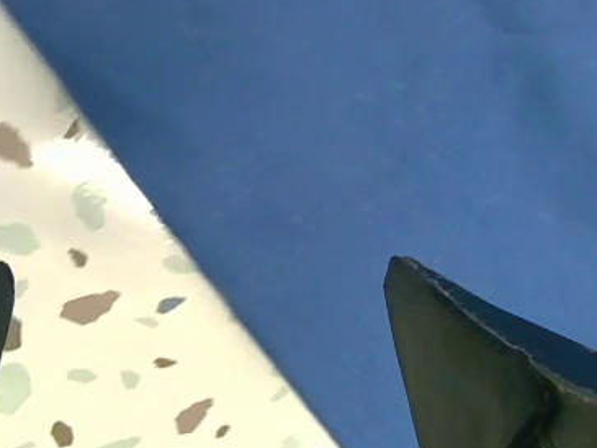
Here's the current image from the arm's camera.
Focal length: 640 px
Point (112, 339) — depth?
approximately 25.4 cm
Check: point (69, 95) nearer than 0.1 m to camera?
no
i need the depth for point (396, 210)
approximately 27.8 cm
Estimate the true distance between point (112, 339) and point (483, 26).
approximately 19.4 cm
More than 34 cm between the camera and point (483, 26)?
no
